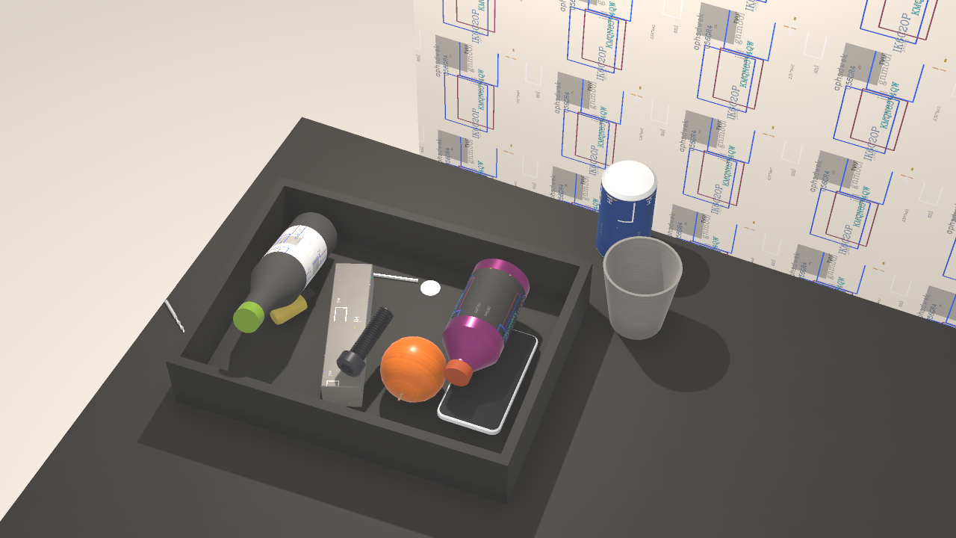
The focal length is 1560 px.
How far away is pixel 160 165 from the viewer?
287.9 centimetres

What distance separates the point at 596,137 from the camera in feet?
7.864

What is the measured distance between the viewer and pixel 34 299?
8.766 ft

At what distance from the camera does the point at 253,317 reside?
169.3 centimetres

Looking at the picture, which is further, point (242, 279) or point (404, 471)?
point (242, 279)

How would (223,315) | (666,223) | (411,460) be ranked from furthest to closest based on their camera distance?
(666,223) > (223,315) > (411,460)

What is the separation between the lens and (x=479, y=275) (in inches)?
70.16

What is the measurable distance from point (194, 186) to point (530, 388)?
1.317 metres

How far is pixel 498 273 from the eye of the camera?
1777mm

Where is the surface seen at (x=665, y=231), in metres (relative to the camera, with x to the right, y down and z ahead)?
(0.299, -0.060, 2.484)

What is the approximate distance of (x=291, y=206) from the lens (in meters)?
1.917

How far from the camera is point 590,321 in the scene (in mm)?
1850

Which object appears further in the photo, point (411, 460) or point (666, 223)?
point (666, 223)

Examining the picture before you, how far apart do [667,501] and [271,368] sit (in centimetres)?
47.9

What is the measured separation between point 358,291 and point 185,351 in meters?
0.218

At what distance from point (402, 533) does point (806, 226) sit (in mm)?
956

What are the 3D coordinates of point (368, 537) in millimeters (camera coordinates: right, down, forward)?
(-117, 286, 1660)
